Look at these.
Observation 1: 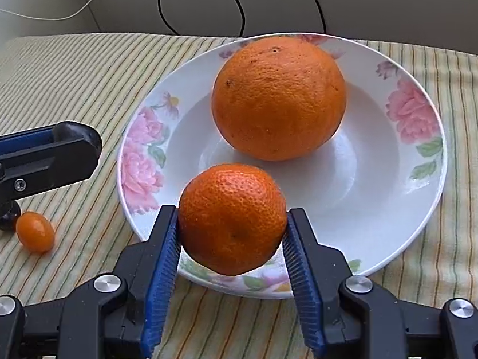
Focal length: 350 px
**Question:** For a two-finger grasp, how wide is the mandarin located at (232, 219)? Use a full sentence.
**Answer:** For the mandarin located at (232, 219), the width is 0.033 metres.

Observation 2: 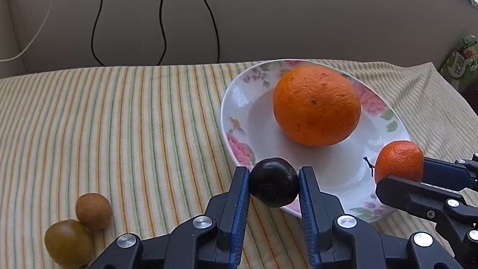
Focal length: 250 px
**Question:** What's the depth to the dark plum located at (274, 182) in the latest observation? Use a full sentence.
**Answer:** The dark plum located at (274, 182) in the latest observation has a depth from the camera of 0.108 metres.

